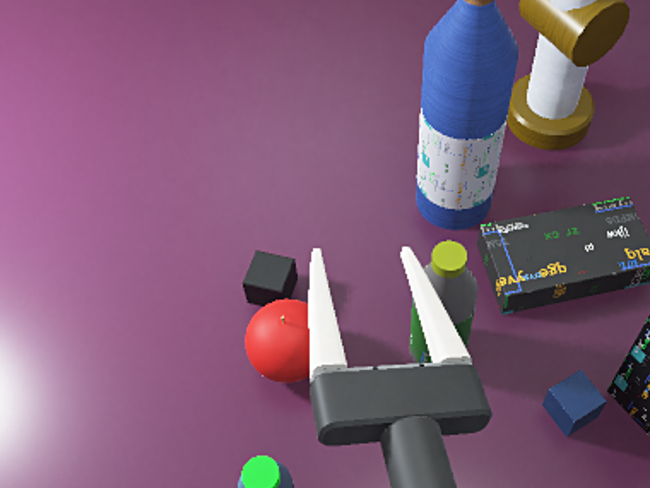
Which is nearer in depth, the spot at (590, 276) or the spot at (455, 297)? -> spot at (455, 297)
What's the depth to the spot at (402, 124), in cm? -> 101.2
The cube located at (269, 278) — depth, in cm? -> 85.0
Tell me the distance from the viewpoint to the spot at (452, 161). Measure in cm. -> 82.2
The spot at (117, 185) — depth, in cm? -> 98.2
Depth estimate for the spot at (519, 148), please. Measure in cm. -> 98.1
